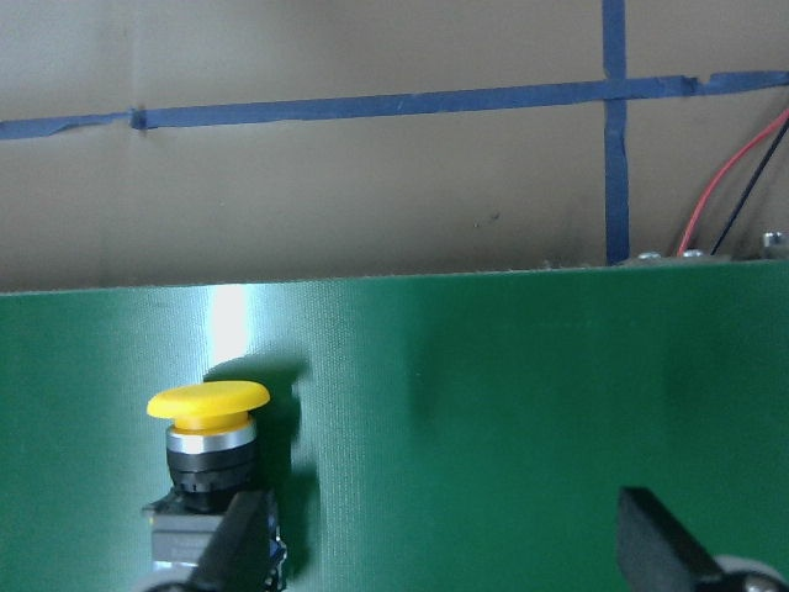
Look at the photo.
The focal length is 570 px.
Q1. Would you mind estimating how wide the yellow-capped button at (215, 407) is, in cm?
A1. 1.9 centimetres

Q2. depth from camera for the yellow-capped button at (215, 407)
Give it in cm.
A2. 19.9 centimetres

